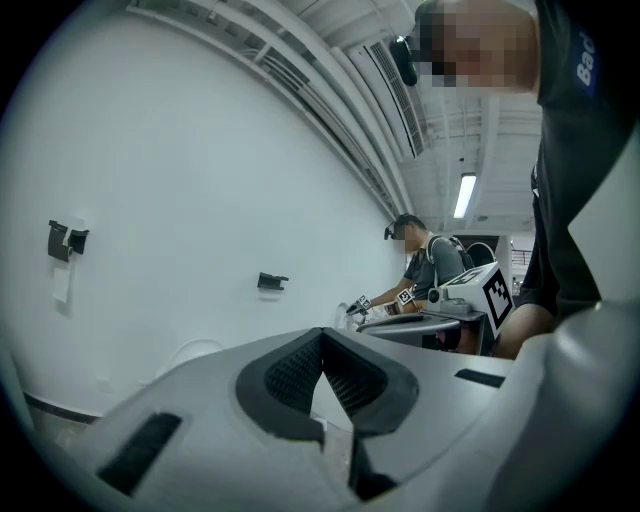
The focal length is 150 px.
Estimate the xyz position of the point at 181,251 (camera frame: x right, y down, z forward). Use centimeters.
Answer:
(-70.7, -2.1, 61.3)

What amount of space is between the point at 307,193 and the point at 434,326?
133.3 centimetres

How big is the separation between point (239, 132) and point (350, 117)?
3.332ft

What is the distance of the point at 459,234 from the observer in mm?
2955

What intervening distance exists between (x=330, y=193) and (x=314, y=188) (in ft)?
0.802

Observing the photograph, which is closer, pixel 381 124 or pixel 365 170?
pixel 381 124

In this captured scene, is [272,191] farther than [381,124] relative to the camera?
No

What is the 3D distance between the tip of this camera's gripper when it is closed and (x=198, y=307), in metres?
0.902

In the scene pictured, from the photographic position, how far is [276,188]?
40.87 inches

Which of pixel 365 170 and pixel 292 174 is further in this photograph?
pixel 365 170

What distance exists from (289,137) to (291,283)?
1241 millimetres

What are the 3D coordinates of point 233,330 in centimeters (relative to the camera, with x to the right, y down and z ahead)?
(-53.6, 46.7, 80.9)

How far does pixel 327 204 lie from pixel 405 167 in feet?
5.336

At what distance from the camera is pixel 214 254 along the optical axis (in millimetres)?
745

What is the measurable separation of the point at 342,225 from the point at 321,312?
968 mm

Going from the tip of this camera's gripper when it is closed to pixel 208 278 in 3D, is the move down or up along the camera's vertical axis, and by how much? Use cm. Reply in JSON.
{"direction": "down", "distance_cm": 7.4}

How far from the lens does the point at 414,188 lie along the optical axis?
236.1 centimetres

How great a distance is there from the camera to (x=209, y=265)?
0.724 m

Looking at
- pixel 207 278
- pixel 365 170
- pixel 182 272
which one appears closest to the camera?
pixel 182 272

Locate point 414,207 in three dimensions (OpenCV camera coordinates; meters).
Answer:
(2.057, -1.047, 2.890)

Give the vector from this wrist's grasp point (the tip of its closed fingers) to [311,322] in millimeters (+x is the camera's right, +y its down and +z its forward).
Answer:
(-85, 567, 1214)

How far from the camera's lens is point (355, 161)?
1773mm

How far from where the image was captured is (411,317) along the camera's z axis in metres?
0.173

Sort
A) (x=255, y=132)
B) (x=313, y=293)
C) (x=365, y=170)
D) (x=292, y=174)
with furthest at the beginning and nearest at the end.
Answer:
(x=365, y=170), (x=313, y=293), (x=292, y=174), (x=255, y=132)

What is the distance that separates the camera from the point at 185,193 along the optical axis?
604mm

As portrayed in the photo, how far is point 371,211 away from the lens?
2333 mm

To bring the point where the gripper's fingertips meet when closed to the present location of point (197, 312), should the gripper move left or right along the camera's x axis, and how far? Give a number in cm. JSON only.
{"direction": "left", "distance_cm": 67.4}
